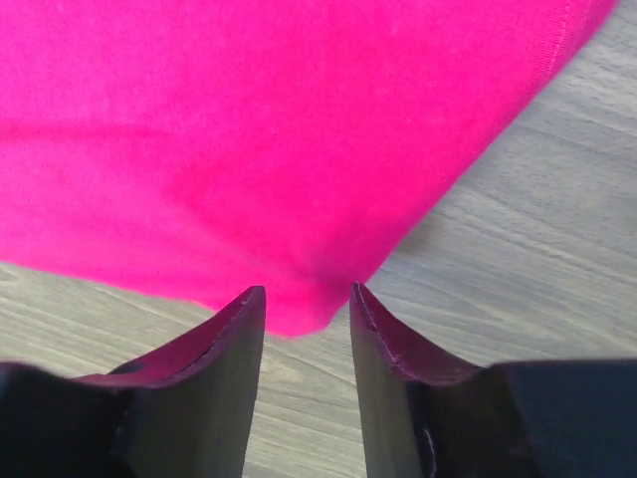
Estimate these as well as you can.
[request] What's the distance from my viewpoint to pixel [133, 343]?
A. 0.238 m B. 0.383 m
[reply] A.
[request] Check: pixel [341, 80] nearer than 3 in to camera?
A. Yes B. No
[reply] B.
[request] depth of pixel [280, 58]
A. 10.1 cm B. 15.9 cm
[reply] B.
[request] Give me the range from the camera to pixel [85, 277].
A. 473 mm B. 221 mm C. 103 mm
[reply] B.
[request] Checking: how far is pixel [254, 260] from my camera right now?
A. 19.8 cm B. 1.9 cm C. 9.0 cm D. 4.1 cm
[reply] A.
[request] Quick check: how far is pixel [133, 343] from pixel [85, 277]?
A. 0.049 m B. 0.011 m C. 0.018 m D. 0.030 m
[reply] A.
